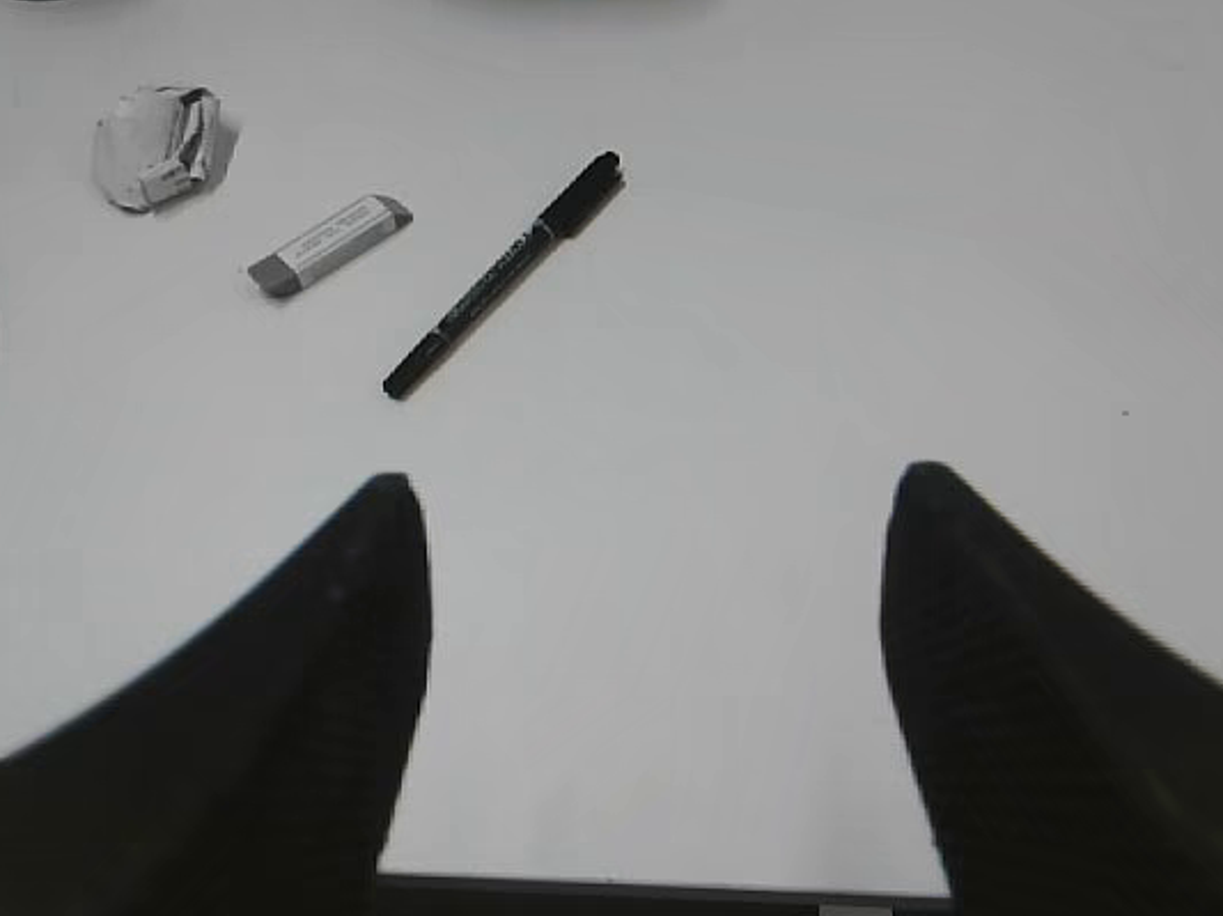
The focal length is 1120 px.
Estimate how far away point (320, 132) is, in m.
0.479
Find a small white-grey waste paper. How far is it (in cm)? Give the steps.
Position in the image: (157, 136)
Edge pixels: (95, 148), (214, 148)
Size in the image = 214 - 95 = 119 px
Real size: about 4.6 cm
Distance from the camera = focal length * real size / size in the image = 1120 * 4.6 / 119 = 43.3 cm
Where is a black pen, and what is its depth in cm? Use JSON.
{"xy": [574, 205], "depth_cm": 44.5}
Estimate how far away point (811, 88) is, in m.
0.501
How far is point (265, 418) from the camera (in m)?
0.393
